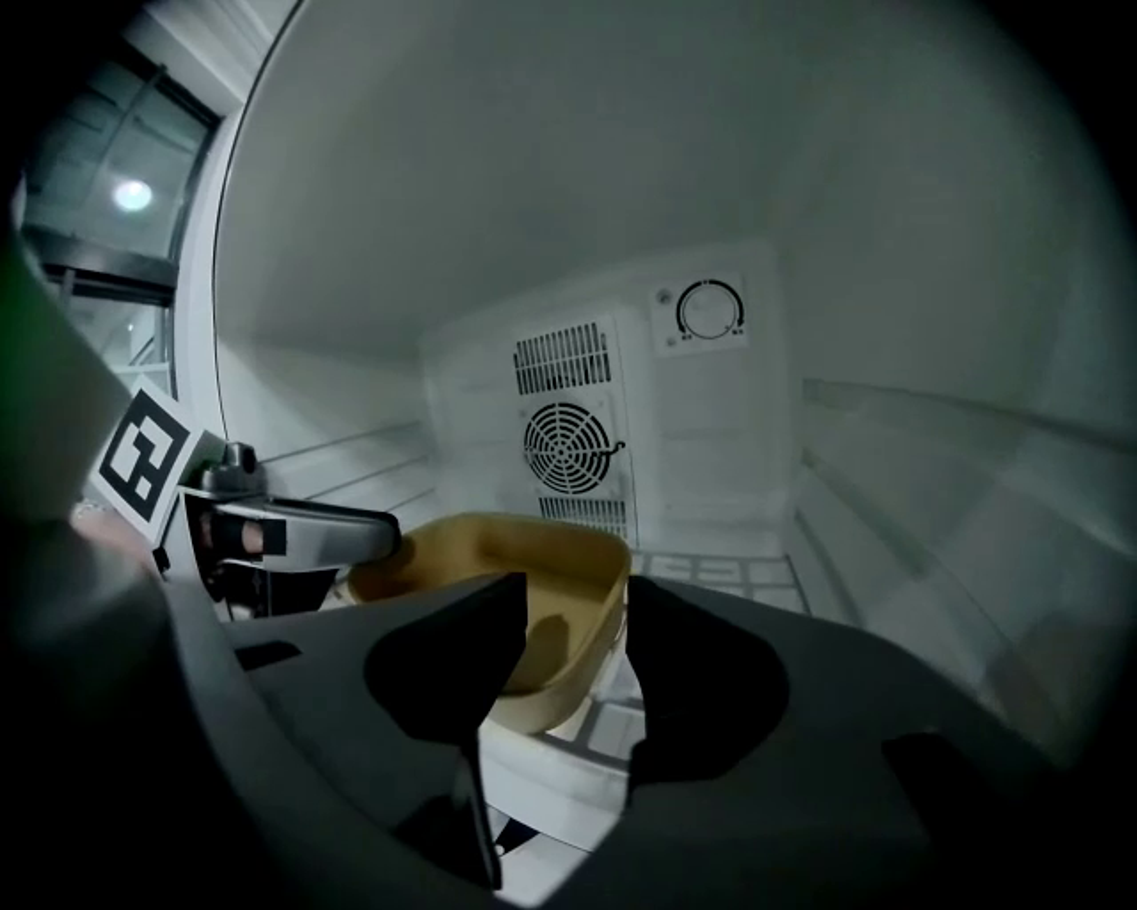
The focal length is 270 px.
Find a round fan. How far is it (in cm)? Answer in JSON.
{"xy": [571, 445], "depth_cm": 21.9}
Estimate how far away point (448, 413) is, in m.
0.29
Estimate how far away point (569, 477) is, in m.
0.23
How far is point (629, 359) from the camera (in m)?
0.19
